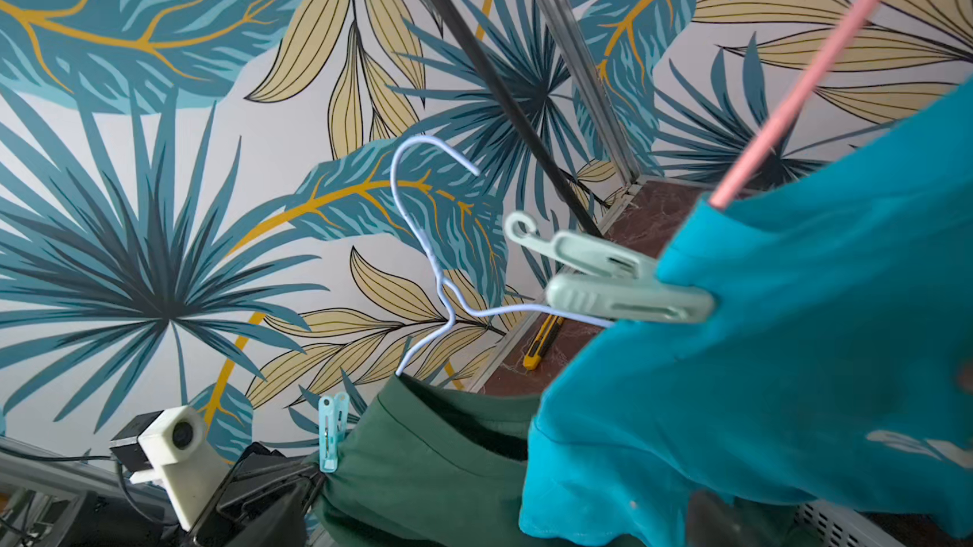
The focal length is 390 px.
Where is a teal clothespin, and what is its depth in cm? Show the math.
Location: (333, 406)
Opposite edges: (334, 396), (334, 470)
Apparent size = 470 − 396 = 74 px
Real size ≈ 5.5 cm
Depth = focal length × real size ÷ apparent size = 390 × 5.5 ÷ 74 = 29.0 cm
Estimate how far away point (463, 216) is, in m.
0.74
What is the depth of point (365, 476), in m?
0.30
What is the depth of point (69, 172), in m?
0.46
